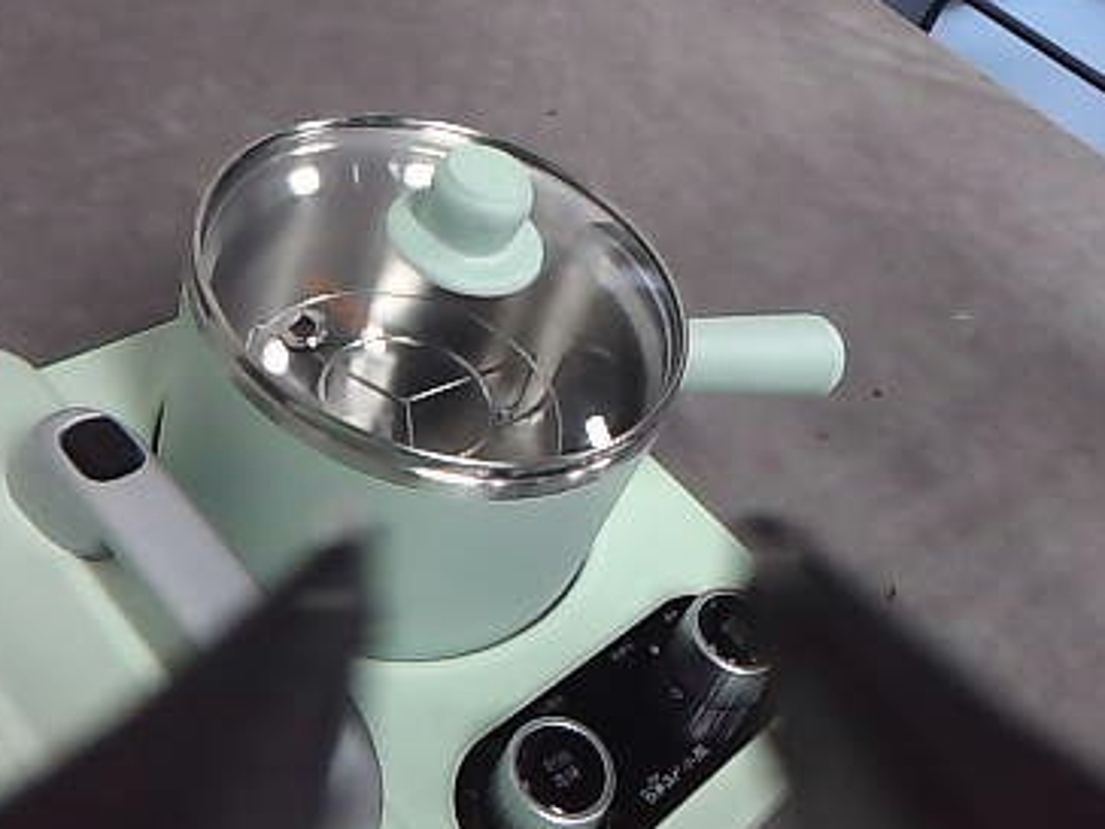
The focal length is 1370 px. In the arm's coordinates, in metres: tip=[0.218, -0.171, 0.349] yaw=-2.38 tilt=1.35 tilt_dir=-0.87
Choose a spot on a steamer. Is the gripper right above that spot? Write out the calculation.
Steamer: pixel (432, 326)
Where the gripper would land: below the image
Gap right in the image: about 0.002 m
Gap up in the image: about 0.245 m
Image right, in the arm's axes = (cos(yaw), sin(yaw)) = (cos(-2.38), sin(-2.38)) = (-0.724, -0.690)
Image up, in the arm's axes = (-sin(yaw), cos(yaw)) = (0.690, -0.724)
Move = gap right * image right + gap up * image up = 0.002 * (-0.724, -0.690) + 0.245 * (0.690, -0.724) = (0.168, -0.179) m
Target = tip + move = (0.218, -0.171) + (0.168, -0.179) = (0.386, -0.350) m
Length of the move = sqrt(0.168^2 + (-0.179)^2) = 0.245 m
Lined up (within 0.02 m)? 0.245 >= 0.02, so no
